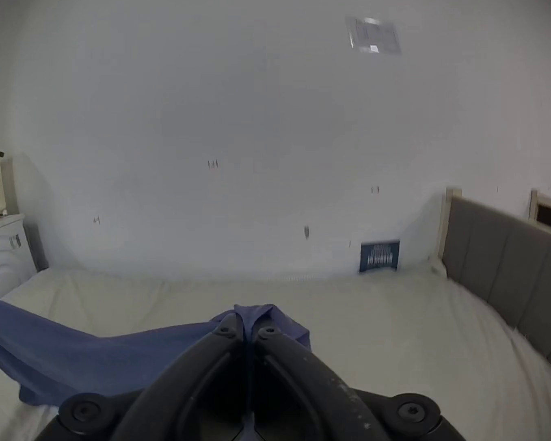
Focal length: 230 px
Of point (x=191, y=98) and point (x=357, y=326), the one farther from the camera is point (x=191, y=98).
From the lens, point (x=168, y=191) is about 33.3 in away.
From where the picture was taken, point (x=65, y=279) is about 30.0 in away.
In camera coordinates, point (x=139, y=156) has a depth of 31.9 in.
The distance from the camera to point (x=389, y=82) comes out to 28.4 in.
In camera coordinates, point (x=184, y=176) has a depth of 32.7 in.
